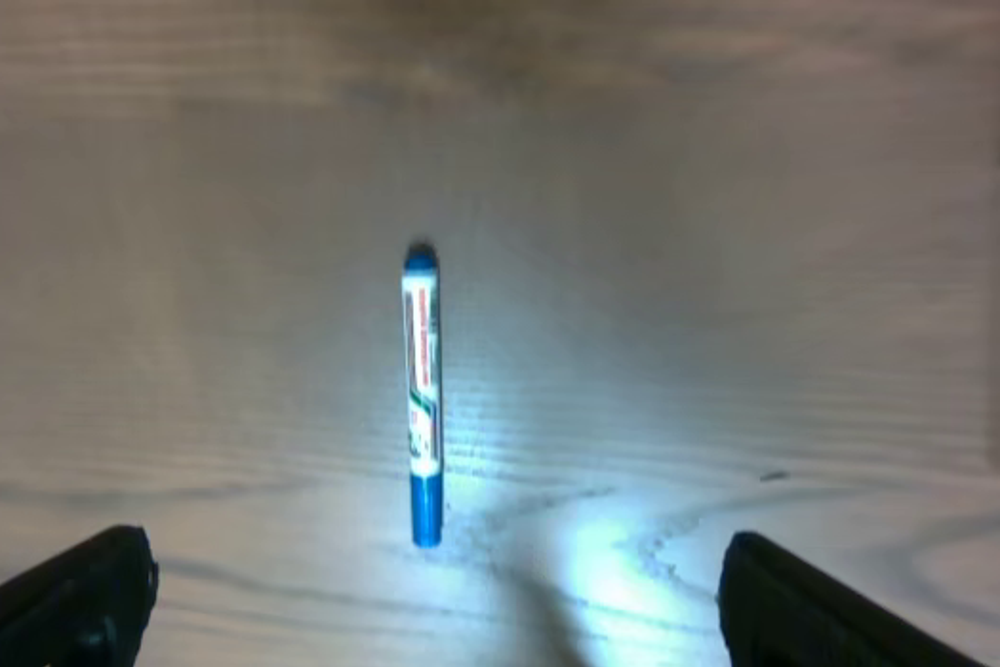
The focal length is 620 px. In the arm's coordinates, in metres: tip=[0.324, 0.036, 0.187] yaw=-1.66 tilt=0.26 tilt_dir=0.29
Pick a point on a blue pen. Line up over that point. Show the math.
Blue pen: pixel (421, 340)
Going straight down, the gripper lands at: (472, 326)
Offset right in the picture ≈ -0.022 m
Offset up in the picture ≈ -0.005 m
Picture right, in the arm's axes = (cos(yaw), sin(yaw)) = (cos(-1.66), sin(-1.66)) = (-0.089, -0.996)
Picture up, in the arm's axes = (-sin(yaw), cos(yaw)) = (0.996, -0.089)
Move = offset right × picture right + offset up × picture up = -0.022 × (-0.089, -0.996) + (-0.005) × (0.996, -0.089) = (-0.003, 0.022) m
Target = tip + move = (0.324, 0.036) + (-0.003, 0.022) = (0.321, 0.058) m
Length of the move = √((-0.003)² + 0.022²) = 0.022 m
Already lined up (within 0.02 m)? 0.022 ≥ 0.02, so no
